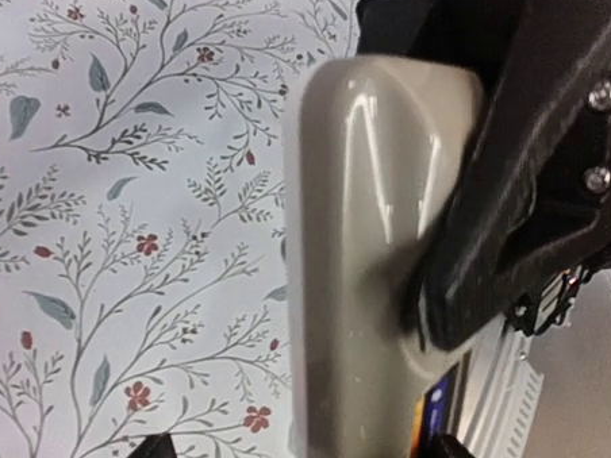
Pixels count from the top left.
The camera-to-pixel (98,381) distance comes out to 21.9 centimetres.
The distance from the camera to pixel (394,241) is 6.7 centimetres.
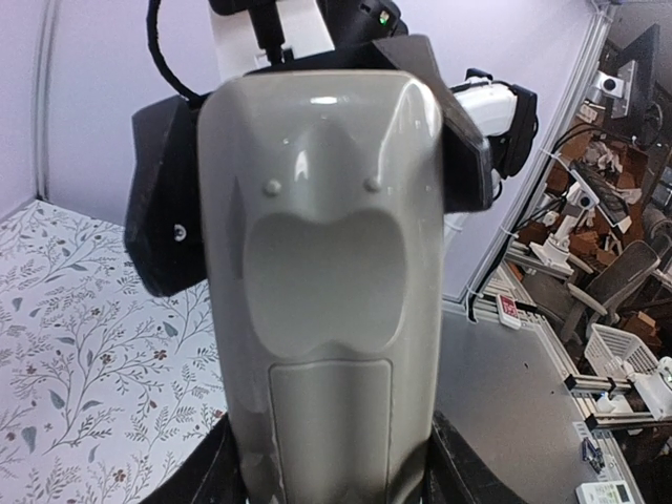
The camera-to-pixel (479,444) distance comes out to 44.5 centimetres.
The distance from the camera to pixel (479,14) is 50.2 centimetres.
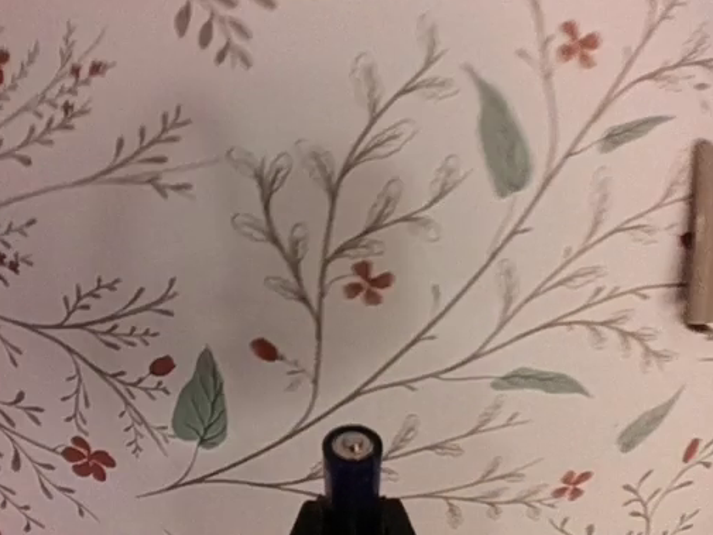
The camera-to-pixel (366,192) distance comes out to 11.9 centimetres.
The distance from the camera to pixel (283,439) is 13.4 centimetres.
